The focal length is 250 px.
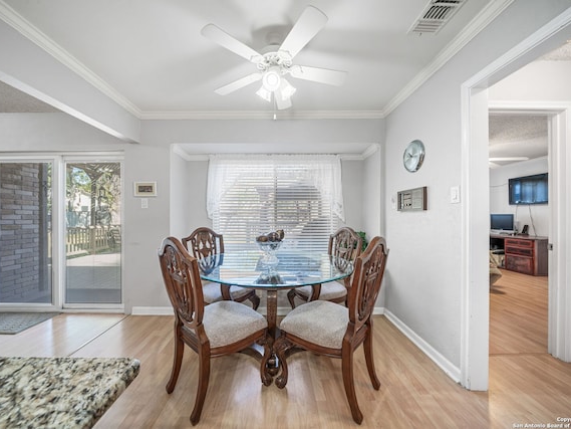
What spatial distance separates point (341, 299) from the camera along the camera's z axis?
2.34m

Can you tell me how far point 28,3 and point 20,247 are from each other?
2.91 metres

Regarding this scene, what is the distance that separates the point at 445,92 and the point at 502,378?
217 centimetres

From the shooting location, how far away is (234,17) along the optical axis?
1.57m

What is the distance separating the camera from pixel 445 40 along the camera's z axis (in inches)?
72.8

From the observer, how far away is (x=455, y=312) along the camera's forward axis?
1892 mm

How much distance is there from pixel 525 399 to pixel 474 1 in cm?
249

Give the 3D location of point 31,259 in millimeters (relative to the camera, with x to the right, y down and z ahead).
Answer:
(-3160, 561, 3063)

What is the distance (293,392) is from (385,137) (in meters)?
2.71

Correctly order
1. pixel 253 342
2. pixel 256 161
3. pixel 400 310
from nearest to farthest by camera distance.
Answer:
1. pixel 253 342
2. pixel 400 310
3. pixel 256 161

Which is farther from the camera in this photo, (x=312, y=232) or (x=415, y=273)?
(x=312, y=232)

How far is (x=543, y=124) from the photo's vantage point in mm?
3558

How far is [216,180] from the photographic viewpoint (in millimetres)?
3416

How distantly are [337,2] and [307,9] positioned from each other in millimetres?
380

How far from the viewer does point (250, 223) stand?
3.48m

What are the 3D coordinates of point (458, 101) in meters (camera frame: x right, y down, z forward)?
(1.23, -0.80, 1.86)

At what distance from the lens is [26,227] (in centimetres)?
305

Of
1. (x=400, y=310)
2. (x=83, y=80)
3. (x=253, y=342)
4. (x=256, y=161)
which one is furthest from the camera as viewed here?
(x=256, y=161)

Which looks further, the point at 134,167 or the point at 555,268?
the point at 134,167

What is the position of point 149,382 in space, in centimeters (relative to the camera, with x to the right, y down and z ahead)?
(-98, 120, 180)

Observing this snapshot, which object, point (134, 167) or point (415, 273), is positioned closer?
point (415, 273)

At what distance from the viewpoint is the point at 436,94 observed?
6.91ft

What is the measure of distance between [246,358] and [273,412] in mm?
609
